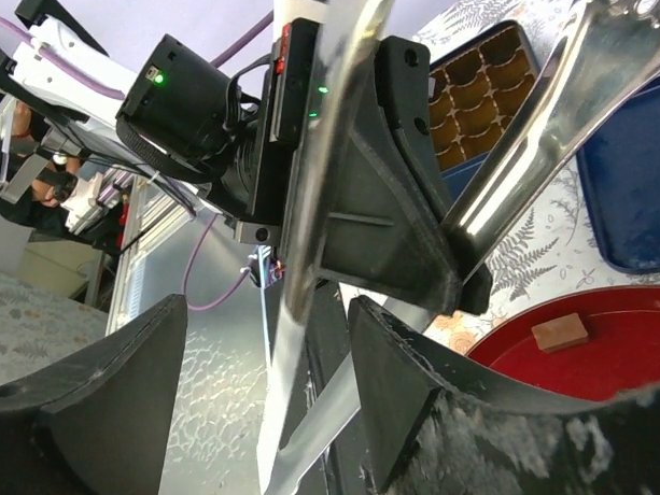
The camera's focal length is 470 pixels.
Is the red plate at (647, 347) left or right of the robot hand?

right

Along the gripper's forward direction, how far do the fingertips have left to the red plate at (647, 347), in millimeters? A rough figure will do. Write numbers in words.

seventy-five millimetres

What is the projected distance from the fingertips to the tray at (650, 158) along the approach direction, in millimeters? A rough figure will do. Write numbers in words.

two hundred twenty-nine millimetres

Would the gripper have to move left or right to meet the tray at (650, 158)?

right

